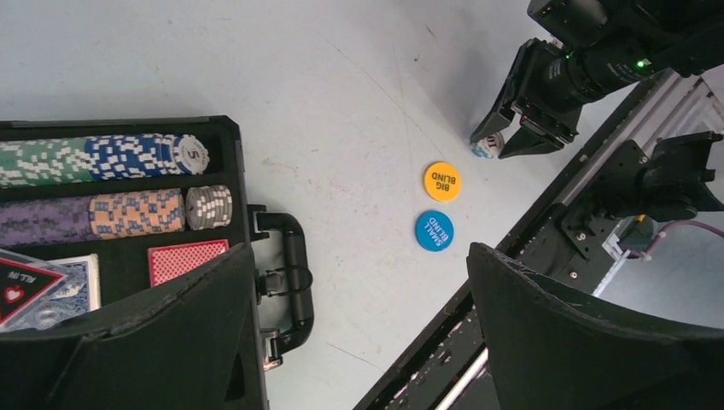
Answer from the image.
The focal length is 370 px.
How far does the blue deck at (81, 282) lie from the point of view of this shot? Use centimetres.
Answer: 30
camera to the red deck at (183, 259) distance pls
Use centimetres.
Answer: 32
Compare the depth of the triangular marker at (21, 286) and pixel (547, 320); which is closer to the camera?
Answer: pixel (547, 320)
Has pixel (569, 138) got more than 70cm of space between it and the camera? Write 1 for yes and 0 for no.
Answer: 0
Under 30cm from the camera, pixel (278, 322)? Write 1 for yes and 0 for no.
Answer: 0
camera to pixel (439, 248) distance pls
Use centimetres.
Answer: 45
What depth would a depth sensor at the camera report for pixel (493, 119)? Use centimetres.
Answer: 41
